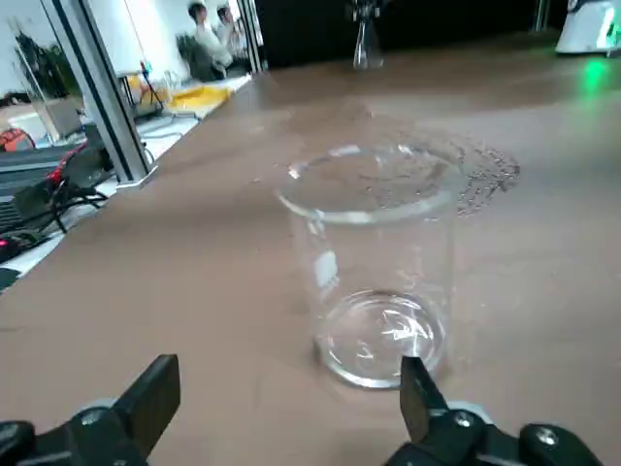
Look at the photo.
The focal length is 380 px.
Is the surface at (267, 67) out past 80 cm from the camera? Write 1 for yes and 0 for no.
1

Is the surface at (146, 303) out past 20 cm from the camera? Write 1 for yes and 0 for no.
1

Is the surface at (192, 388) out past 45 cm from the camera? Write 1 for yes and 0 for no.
0

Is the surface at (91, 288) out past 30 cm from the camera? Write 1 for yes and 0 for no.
1

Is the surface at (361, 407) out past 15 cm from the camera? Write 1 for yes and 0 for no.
1

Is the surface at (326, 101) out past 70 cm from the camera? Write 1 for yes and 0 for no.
1

